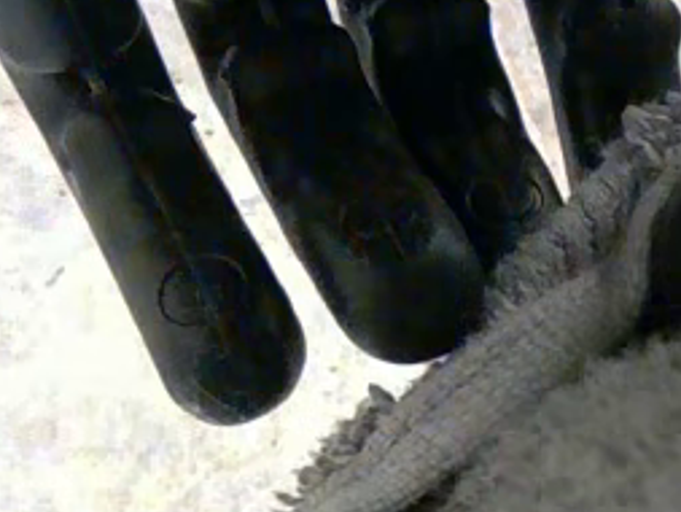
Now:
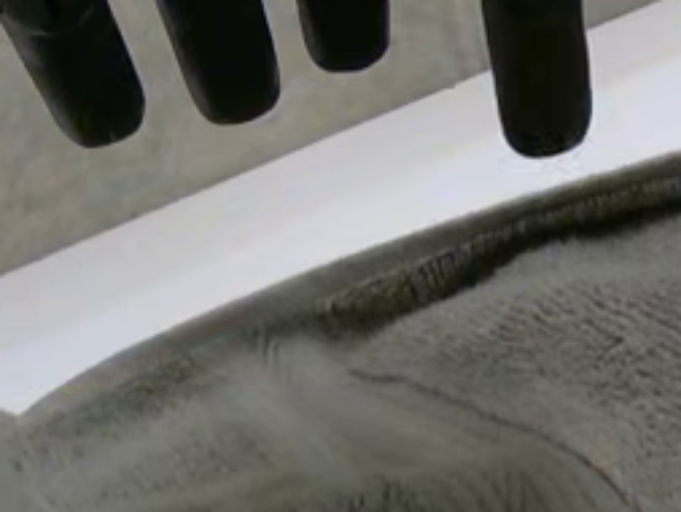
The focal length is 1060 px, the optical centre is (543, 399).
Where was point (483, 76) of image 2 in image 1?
hidden
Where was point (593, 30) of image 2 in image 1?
out of view
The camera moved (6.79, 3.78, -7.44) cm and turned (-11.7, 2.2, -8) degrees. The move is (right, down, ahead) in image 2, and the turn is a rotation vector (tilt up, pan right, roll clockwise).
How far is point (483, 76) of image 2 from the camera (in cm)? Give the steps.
Same point in image 1: hidden, so can't triangulate
Estimated depth ~ 65.1 cm
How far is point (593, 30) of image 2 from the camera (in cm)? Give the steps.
Same point in image 1: out of view, so can't triangulate
Estimated depth ~ 67.0 cm
